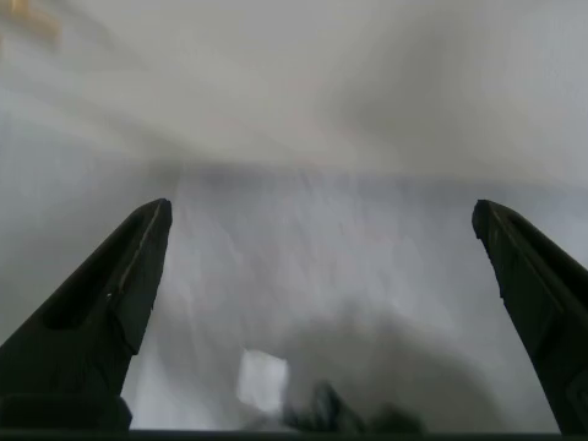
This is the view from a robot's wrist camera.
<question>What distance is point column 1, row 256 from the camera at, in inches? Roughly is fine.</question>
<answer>26</answer>
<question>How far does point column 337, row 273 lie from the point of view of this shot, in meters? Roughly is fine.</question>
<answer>0.73</answer>
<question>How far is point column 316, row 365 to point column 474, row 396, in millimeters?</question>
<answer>266</answer>
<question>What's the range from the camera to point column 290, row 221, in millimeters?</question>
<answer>792</answer>
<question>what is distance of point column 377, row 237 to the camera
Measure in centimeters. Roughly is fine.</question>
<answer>70</answer>
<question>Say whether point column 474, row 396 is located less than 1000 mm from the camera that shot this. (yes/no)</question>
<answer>yes</answer>
